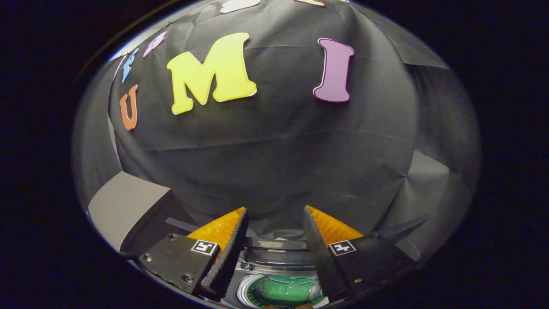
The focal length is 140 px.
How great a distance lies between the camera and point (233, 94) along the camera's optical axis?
0.376 meters

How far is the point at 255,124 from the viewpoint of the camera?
44.6cm

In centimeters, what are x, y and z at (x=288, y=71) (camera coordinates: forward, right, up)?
(34.3, 2.9, 29.5)

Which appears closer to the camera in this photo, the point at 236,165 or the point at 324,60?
the point at 324,60

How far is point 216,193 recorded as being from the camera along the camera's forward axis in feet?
2.109

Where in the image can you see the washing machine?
[279, 268]

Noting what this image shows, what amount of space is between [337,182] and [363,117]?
33.6 centimetres

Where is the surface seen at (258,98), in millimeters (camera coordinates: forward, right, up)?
(396, -61, 206)

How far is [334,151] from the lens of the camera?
50.1 cm

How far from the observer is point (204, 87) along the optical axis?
1.176 feet

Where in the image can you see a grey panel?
(124, 206)

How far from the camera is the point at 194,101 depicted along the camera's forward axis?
0.383 meters

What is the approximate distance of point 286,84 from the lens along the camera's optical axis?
0.369 metres

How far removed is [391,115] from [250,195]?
733 millimetres

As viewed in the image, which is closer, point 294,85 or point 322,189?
point 294,85

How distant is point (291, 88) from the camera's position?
14.84 inches

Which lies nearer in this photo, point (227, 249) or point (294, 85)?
point (227, 249)

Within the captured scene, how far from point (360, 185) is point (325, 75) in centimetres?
54.3

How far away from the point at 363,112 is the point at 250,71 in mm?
413
